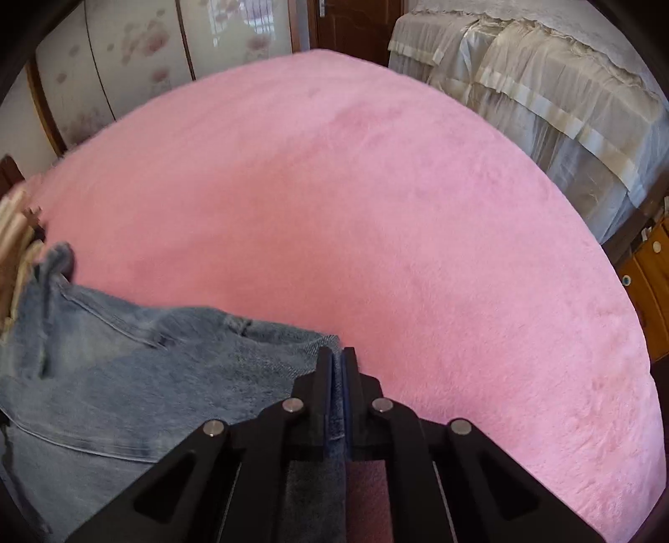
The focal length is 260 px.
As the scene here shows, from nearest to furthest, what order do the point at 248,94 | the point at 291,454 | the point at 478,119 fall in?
1. the point at 291,454
2. the point at 478,119
3. the point at 248,94

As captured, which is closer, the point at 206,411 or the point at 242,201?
the point at 206,411

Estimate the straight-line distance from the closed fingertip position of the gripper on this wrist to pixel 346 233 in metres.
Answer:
0.075

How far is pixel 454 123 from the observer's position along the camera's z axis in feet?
0.805

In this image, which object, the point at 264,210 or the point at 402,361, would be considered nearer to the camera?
the point at 402,361

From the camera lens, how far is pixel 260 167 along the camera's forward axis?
0.206m

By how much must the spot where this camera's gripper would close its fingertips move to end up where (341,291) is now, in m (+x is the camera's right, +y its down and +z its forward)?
(0.002, -0.034, 0.006)

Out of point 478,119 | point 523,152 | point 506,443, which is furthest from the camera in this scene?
point 478,119

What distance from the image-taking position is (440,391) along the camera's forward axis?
0.105m

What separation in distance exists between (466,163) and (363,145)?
99mm

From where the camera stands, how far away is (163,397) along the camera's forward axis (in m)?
0.104

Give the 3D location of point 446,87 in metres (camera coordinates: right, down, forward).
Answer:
(0.455, -0.825, 0.734)

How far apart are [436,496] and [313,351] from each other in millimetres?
84

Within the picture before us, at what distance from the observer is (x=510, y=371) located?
105mm

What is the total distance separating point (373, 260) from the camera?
14.4 cm

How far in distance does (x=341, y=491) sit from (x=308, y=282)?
0.106 m

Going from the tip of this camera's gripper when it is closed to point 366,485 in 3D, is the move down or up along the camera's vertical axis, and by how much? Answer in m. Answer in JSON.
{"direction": "down", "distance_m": 0.049}

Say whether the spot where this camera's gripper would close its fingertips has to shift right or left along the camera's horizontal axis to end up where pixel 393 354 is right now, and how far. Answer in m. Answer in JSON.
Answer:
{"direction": "right", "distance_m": 0.026}

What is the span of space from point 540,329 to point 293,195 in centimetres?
19.0

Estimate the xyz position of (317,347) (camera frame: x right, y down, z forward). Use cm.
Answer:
(-0.8, 2.8, 11.6)

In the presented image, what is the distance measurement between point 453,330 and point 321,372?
7.2 centimetres

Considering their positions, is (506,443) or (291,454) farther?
(506,443)

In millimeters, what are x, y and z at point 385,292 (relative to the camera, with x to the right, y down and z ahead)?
(26, 3, 133)

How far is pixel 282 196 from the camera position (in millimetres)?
180

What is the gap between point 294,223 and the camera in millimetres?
164

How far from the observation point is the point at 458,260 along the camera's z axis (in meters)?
0.141

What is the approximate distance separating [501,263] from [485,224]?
0.034 m
